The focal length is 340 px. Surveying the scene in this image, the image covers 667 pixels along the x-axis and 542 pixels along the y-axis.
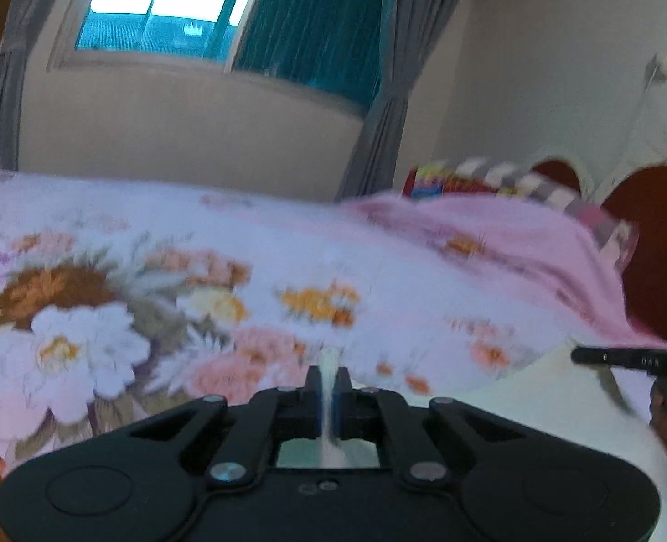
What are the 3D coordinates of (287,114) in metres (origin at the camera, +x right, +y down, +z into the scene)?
(-0.205, -0.717, 1.425)

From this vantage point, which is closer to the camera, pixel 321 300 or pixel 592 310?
pixel 321 300

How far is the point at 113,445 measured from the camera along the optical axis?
0.057m

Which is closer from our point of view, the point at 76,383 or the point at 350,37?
the point at 76,383

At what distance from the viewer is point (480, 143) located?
1500 millimetres

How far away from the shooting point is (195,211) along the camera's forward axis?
1.797 feet

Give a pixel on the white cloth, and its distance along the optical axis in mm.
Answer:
(543,395), 256 mm

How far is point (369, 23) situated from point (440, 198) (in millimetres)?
1280

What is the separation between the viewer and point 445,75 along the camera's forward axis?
1.635 metres

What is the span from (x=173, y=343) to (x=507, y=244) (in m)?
0.652

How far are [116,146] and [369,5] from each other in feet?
4.675

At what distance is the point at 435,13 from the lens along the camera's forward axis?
4.545 feet

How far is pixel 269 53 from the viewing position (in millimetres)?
1336

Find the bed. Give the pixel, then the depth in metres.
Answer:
(156, 268), 0.313 metres

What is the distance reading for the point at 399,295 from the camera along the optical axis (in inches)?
16.40

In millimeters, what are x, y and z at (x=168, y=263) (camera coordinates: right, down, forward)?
(-174, -10, 328)

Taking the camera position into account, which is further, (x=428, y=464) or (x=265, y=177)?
(x=265, y=177)

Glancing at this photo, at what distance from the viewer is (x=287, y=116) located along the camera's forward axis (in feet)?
4.688
